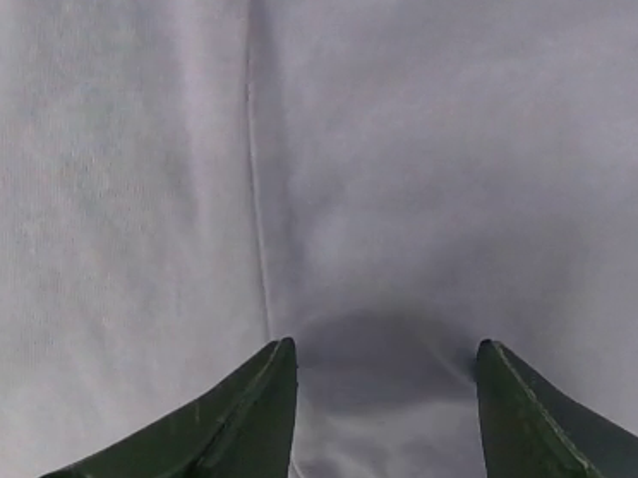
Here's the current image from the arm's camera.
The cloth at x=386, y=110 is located 54 mm from the end effector's fingertips.
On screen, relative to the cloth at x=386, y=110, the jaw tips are lower.
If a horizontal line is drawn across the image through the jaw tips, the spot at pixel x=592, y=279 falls above it.
